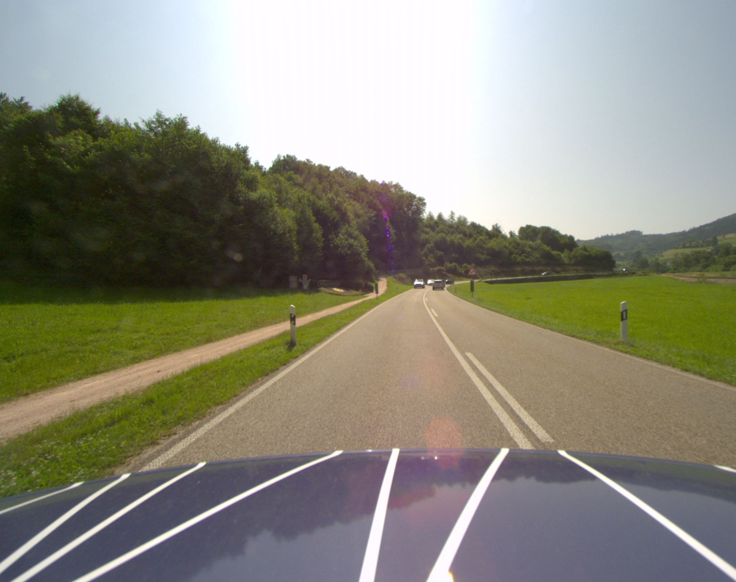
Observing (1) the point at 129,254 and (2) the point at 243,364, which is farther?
(1) the point at 129,254

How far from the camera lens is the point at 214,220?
2975 centimetres

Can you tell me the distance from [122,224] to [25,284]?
6.50 metres

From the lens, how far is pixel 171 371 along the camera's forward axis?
23.7ft

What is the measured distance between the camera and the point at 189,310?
18.1 m

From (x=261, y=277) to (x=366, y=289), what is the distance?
15591mm

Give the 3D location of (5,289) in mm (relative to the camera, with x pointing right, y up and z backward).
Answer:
(-21259, 118, -21142)

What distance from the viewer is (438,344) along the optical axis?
8.61 m

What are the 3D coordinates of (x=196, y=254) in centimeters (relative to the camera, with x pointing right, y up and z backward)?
(-1398, 305, -2795)

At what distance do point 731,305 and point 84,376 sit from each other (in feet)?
92.3

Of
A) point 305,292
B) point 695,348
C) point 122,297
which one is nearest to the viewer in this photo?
point 695,348

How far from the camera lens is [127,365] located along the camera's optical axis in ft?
25.1

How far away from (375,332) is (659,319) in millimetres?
13567

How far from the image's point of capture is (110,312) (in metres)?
16.7

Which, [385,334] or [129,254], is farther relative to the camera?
[129,254]

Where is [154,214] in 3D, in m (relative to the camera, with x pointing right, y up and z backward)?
(-17.24, 6.25, -27.99)

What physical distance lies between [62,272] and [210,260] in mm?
11200

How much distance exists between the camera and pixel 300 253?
39.0 meters

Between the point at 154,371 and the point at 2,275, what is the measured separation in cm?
2540

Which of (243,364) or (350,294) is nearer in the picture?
(243,364)

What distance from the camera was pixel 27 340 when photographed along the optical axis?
9592mm

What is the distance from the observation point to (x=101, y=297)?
22415mm

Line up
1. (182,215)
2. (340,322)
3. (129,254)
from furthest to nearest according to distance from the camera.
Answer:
1. (182,215)
2. (129,254)
3. (340,322)
